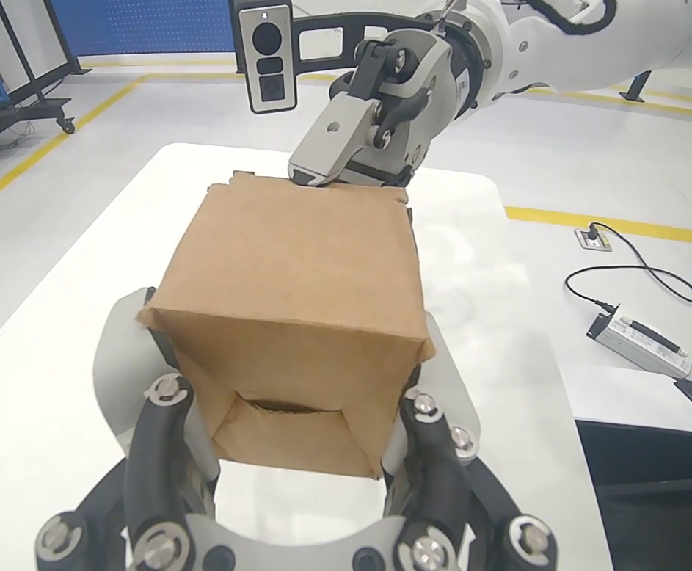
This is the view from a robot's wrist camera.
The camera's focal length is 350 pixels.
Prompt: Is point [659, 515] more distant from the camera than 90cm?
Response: No

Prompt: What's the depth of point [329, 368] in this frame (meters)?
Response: 0.103

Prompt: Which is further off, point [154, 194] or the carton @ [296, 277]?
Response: point [154, 194]

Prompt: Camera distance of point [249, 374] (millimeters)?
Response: 107

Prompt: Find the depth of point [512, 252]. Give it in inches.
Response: 19.7

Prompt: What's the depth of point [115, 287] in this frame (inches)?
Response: 15.1

